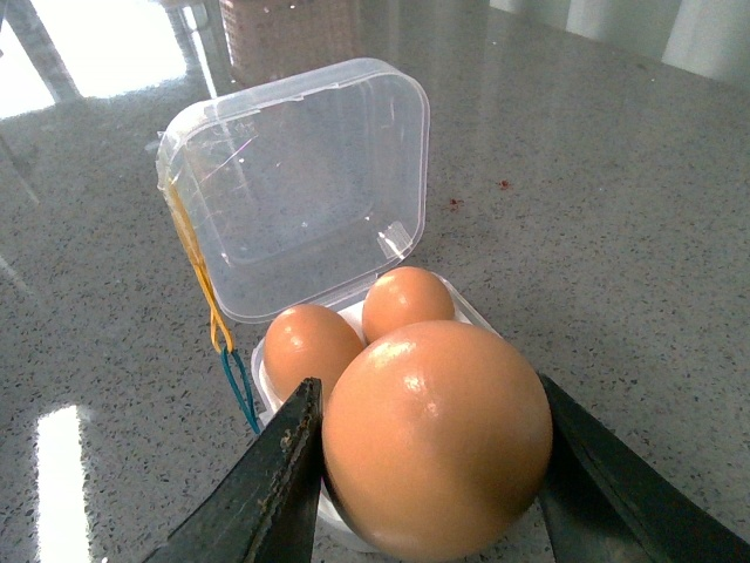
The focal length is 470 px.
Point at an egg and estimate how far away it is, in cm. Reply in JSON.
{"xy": [438, 419], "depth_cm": 7.5}
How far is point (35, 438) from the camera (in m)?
0.228
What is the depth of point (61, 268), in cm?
32.3
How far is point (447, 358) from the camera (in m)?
0.081
